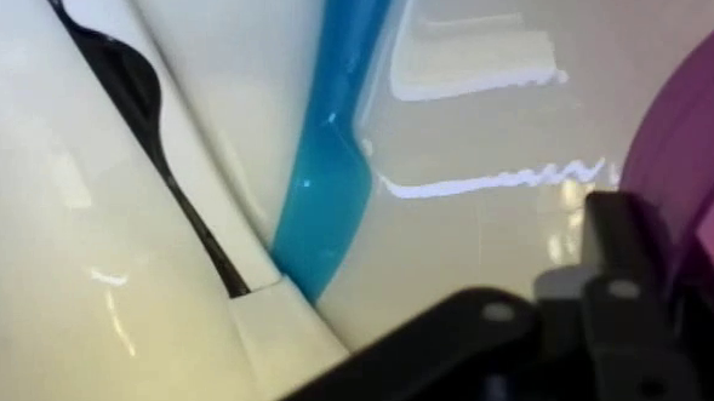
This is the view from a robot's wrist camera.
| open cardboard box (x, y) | open cardboard box not found |
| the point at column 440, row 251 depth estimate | 263 millimeters |
